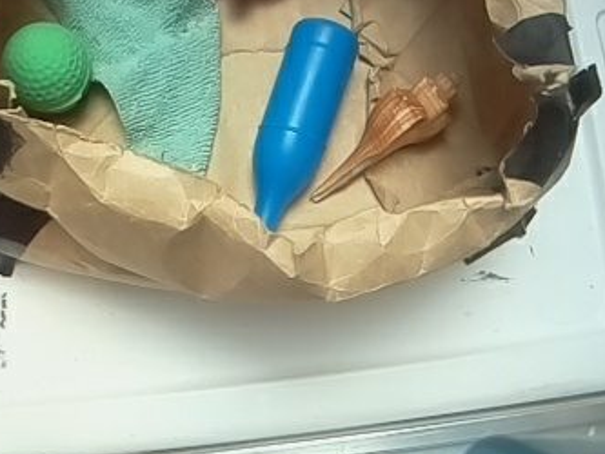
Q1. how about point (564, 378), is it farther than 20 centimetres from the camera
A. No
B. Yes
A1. B

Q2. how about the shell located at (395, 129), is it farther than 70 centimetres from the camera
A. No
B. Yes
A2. A

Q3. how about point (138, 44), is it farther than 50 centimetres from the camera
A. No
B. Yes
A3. A

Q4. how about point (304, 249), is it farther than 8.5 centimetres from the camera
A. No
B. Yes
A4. B

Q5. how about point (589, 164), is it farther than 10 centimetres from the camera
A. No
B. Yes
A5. B

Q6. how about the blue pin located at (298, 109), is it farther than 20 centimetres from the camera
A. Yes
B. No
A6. A

